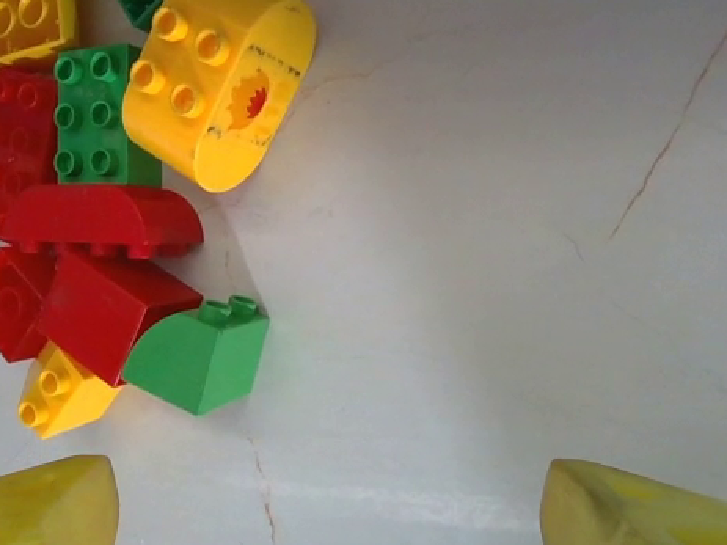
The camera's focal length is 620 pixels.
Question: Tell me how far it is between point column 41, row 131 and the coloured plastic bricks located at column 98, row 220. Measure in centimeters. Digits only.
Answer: 5.1

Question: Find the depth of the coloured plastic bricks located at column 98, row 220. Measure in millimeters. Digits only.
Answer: 192

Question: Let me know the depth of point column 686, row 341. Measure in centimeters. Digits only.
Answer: 16.8

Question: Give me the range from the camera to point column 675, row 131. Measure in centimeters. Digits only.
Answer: 16.6

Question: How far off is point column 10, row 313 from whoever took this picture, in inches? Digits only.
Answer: 8.7

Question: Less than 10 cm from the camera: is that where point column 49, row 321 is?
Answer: Nope

